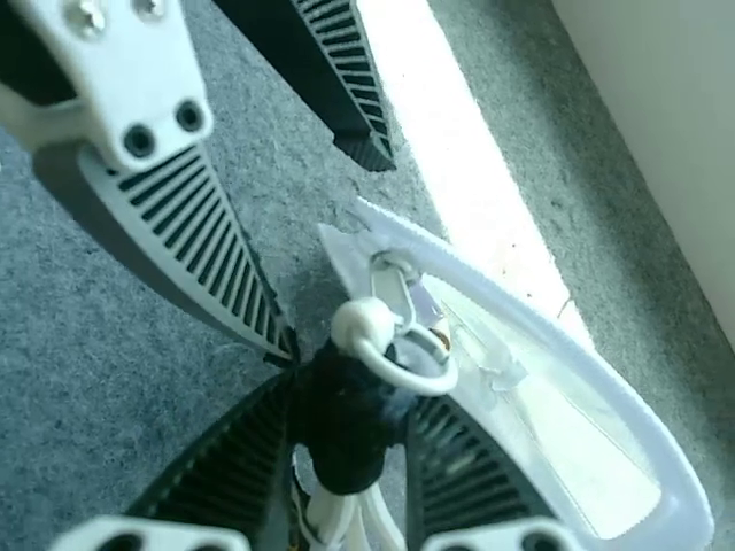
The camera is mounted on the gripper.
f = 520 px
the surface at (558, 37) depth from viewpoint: 51.2 centimetres
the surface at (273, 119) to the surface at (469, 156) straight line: 15.3 centimetres
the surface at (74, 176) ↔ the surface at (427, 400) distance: 7.4 centimetres
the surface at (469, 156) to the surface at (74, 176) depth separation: 31.6 centimetres
